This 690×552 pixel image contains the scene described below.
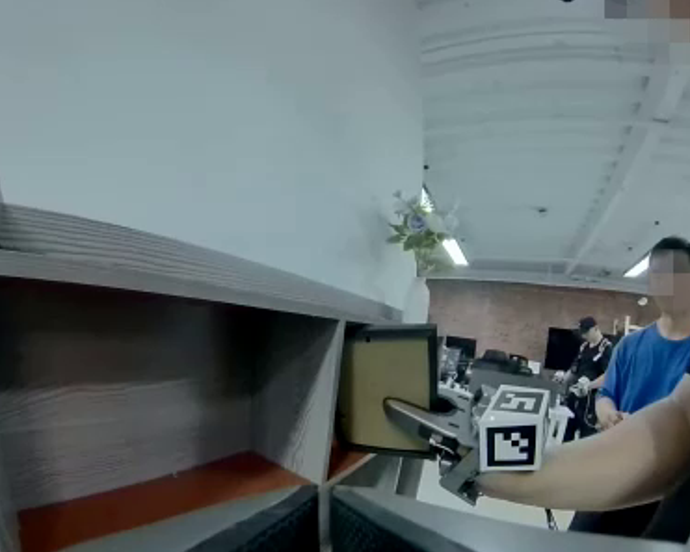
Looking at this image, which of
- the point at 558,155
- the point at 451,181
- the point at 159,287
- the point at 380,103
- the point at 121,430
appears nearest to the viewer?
the point at 159,287

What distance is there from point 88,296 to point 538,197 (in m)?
3.867

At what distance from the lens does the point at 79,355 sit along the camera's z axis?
0.607 feet

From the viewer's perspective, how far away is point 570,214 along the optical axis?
123.34 inches

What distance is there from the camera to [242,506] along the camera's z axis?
0.238 ft

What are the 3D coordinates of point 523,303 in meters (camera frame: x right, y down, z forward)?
(3.103, 0.355, 4.509)

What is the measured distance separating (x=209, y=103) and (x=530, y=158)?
3.054 metres

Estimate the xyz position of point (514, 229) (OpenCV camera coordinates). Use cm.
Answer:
(238.8, -74.7, 381.7)

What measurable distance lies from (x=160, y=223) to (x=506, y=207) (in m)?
3.897

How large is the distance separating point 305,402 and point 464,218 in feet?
13.337

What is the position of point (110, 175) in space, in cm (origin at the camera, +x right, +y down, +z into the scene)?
(-21.8, -10.9, 22.3)

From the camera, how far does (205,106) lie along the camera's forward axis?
0.315m

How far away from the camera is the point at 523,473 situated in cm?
23.2

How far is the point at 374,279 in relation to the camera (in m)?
0.673

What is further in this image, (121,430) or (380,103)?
(380,103)

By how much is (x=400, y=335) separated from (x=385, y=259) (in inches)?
16.87

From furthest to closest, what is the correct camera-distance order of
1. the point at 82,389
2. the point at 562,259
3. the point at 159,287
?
the point at 562,259
the point at 82,389
the point at 159,287

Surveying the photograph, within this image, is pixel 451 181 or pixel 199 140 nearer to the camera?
pixel 199 140

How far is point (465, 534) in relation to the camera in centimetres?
5.6

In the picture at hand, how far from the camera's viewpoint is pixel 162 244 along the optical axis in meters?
0.256

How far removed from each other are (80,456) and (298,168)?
0.477 m

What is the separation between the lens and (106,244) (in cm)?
20.7

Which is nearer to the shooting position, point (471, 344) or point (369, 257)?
point (369, 257)
